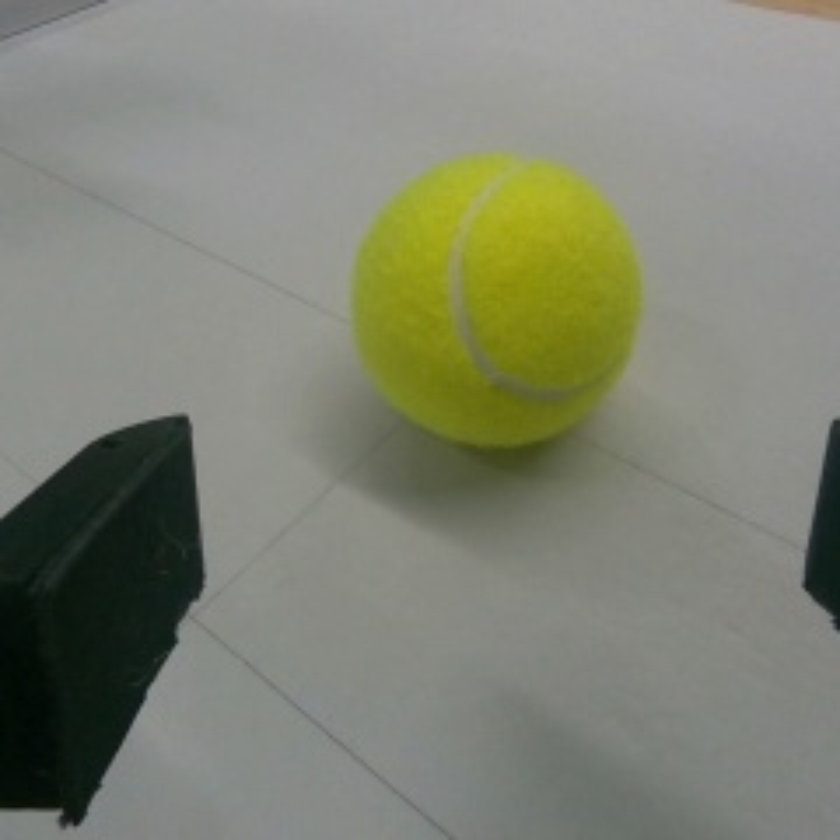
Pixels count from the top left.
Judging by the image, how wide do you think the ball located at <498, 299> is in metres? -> 0.062
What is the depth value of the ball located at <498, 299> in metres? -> 0.148
